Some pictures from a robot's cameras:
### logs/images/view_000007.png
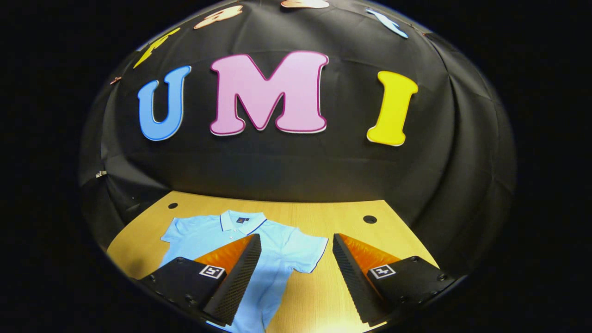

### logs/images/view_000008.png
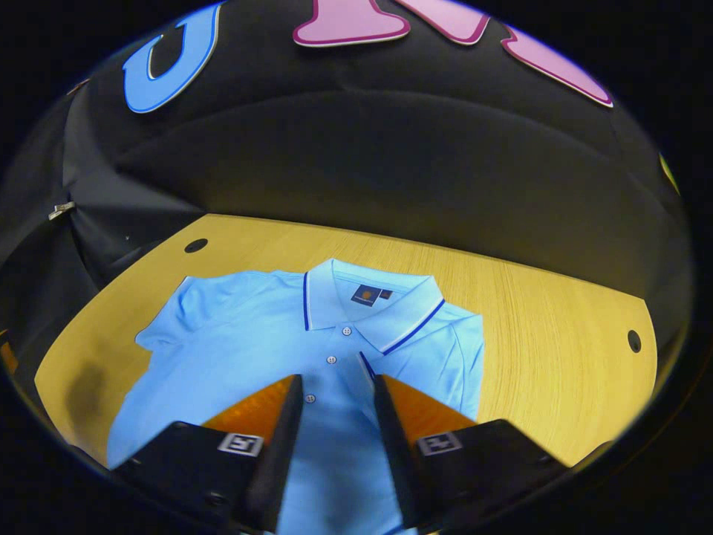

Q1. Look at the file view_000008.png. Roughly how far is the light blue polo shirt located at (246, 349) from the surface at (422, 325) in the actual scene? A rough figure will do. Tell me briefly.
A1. I get 7 in.

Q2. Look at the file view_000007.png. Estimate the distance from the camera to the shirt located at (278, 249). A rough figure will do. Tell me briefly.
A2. It's roughly 14 in from the lens.

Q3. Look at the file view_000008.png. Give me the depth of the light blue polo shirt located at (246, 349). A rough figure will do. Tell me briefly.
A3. Approximately 8 in.

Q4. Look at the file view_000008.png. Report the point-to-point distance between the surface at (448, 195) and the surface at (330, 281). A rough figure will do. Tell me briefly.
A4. It comes to 8 in.

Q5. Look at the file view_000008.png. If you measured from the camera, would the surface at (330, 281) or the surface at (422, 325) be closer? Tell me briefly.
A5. The surface at (422, 325) is nearer.

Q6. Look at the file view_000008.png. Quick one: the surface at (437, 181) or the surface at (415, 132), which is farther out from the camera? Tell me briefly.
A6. It's the surface at (437, 181).

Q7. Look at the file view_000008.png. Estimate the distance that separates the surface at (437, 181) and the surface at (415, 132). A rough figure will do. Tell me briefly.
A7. roughly 3 in

